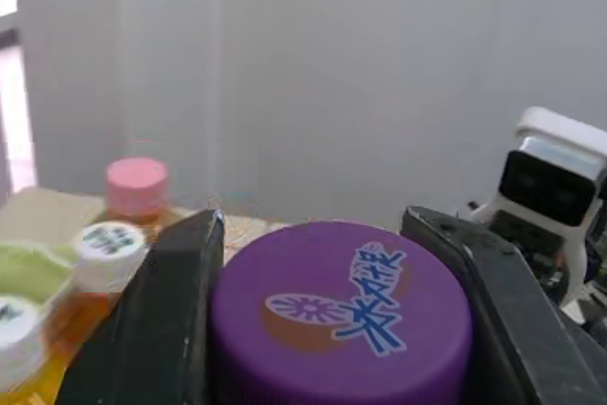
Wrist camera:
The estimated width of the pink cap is 2.8 cm.
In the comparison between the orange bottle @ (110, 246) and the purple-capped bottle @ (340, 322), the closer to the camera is the purple-capped bottle.
